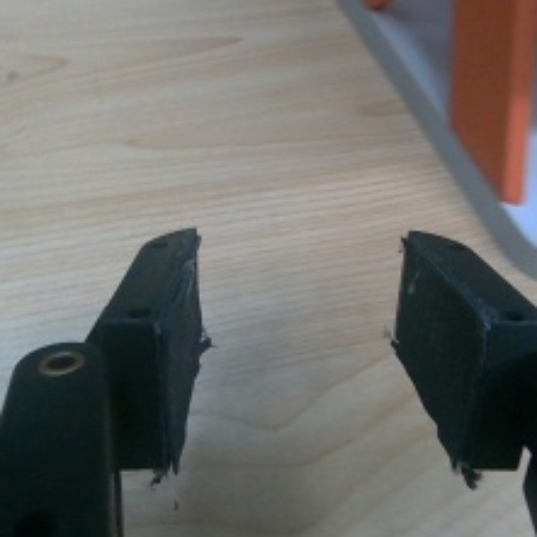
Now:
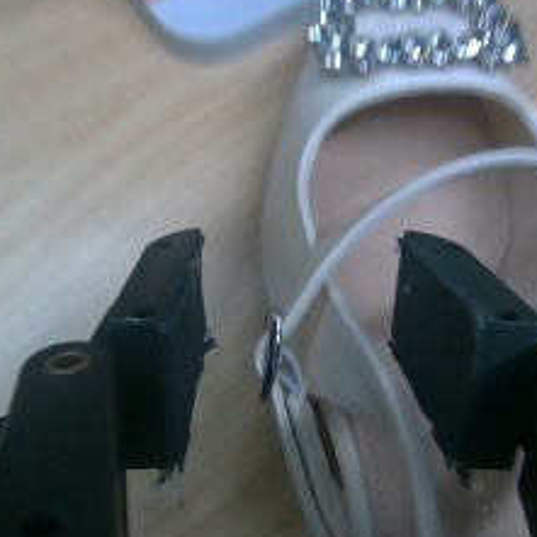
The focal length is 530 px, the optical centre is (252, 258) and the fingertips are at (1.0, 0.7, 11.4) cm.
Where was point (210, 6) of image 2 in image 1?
out of view
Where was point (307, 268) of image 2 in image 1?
out of view
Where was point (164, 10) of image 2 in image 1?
[522, 214]
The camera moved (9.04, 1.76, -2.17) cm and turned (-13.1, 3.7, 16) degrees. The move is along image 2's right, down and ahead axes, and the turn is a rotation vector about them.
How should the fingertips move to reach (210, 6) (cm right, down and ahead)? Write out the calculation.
Same point in image 1: out of view, so can't triangulate
Depth by eye ≈ 19.3 cm
Right of the camera = (x − centre x) × depth / focal length = (210 − 252) × 19.3 / 530 = -1.5 cm
Down from the camera = (y − centre y) × depth / focal length = (6 − 258) × 19.3 / 530 = -9.2 cm
Offset = (right, down, depth) − fingertips = (-1.5, -9.2, 19.3) − (1.0, 0.7, 11.4) = (-2.5, -9.9, 7.9) cm
Would the fingertips close on that exact spot? no
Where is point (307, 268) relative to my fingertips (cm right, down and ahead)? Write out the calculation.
Same point in image 1: out of view, so can't triangulate
Depth by eye ≈ 12.7 cm
Right of the camera = (x − centre x) × depth / focal length = (307 − 252) × 12.7 / 530 = 1.3 cm
Down from the camera = (y − centre y) × depth / focal length = (268 − 258) × 12.7 / 530 = 0.2 cm
Offset = (right, down, depth) − fingertips = (1.3, 0.2, 12.7) − (1.0, 0.7, 11.4) = (0.3, -0.5, 1.3) cm
Would the fingertips close on that exact spot? maybe
